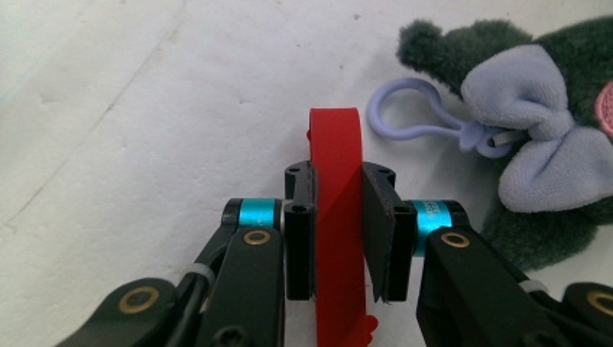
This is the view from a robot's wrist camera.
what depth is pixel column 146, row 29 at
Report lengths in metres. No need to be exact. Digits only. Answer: 0.13
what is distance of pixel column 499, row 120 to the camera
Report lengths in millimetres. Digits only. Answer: 90
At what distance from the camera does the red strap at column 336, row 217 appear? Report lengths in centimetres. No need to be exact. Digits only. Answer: 9
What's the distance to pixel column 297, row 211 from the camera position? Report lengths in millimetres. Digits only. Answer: 70
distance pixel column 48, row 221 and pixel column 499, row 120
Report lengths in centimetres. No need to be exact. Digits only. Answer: 15
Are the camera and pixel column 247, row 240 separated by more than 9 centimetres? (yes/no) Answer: No
